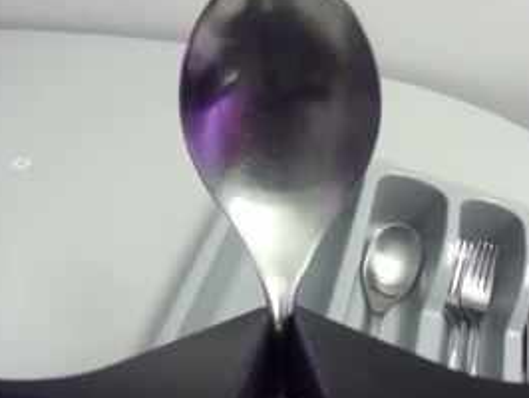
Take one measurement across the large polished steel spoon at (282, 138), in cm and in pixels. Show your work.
Real size: about 4.5 cm
Edge pixels: (201, 180), (381, 87)
Apparent size = sqrt((381 - 201)^2 + (180 - 87)^2) = 203 px
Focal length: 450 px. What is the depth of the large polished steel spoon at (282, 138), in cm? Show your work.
Distance = focal length * real size / apparent size = 450 * 4.5 / 203 = 10.0 cm
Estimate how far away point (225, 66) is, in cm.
9.1
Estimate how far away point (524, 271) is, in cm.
28.8
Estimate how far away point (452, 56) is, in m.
0.528
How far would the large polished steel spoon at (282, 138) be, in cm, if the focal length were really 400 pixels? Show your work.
Distance = focal length * real size / apparent size = 400 * 4.5 / 203 = 8.9 cm
